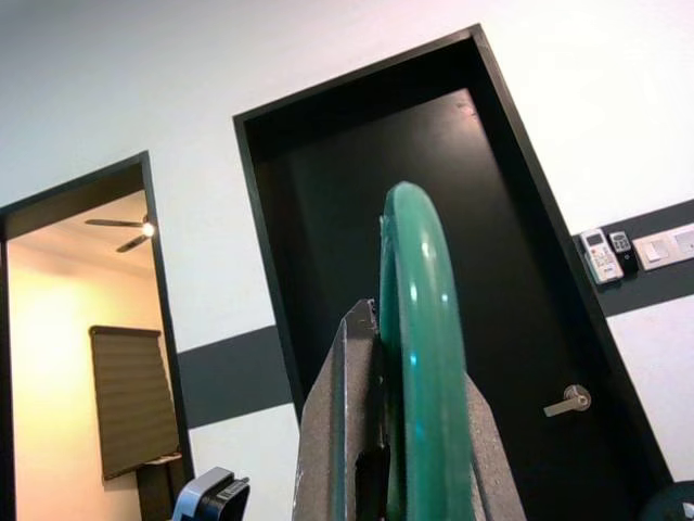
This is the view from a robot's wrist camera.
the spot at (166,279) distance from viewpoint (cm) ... 133.4
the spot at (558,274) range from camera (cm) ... 115.2
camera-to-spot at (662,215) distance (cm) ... 108.1
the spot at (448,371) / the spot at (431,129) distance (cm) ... 137.1
